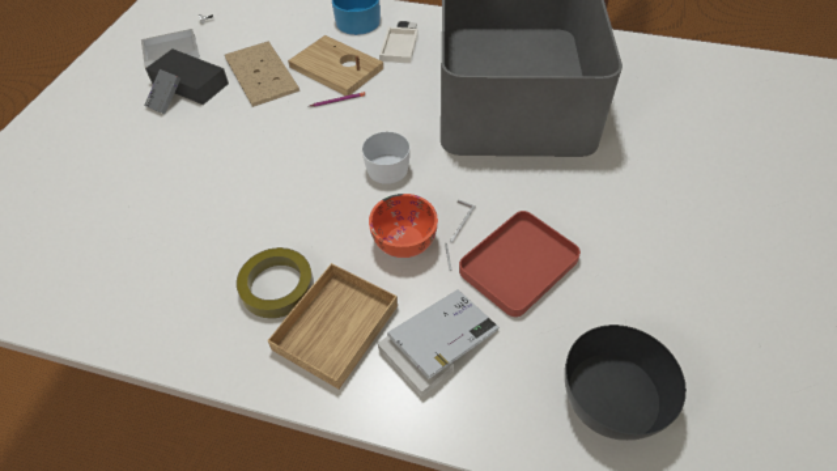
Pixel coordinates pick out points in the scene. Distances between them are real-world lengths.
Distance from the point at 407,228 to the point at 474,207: 115 millimetres
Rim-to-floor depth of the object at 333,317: 26 millimetres
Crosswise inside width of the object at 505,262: 116 millimetres
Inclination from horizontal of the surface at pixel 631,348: 73°
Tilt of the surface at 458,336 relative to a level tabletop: 12°
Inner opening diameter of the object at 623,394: 140 millimetres
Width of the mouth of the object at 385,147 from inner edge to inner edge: 78 millimetres
